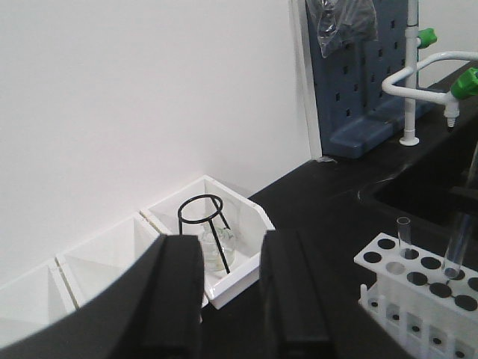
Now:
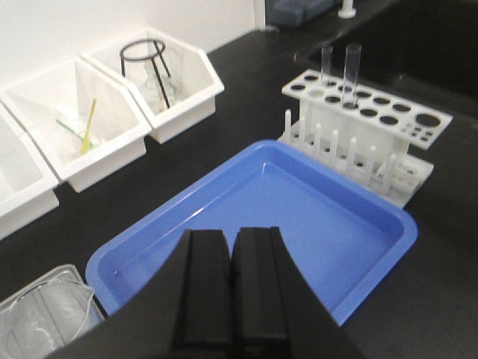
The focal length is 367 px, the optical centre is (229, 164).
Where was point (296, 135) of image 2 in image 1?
[374, 304]
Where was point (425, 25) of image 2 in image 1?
out of view
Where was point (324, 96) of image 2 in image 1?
[406, 271]
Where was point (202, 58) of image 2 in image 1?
[260, 215]
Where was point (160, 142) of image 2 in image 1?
[217, 307]
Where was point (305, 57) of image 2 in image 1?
[370, 195]
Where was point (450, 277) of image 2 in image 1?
out of view
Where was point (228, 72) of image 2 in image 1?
[286, 213]
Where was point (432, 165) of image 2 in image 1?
out of view
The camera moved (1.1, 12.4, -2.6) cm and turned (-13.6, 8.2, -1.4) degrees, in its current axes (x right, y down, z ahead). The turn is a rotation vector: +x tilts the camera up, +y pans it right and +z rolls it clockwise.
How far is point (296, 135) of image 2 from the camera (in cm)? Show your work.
Match in image 1: (374, 304)
Lens distortion: small
Corrected for the turn = (374, 304) rotated by (13.6, -8.2, 1.4) degrees = (308, 210)
Disparity in y = 210 - 135 = 75 px
Pixels from centre = 210 - 164 = 46 px
Depth = (focal length * move down - pixels from centre * move ahead) / disparity = (367 * 12.4 - 46 * (-2.6)) / 75 = (4550.8 - (-119.6)) / 75 = 4670.4 / 75 = 62.3 cm
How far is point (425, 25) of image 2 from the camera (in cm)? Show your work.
Match in image 1: out of view, so can't triangulate
Depth ≈ 103.1 cm
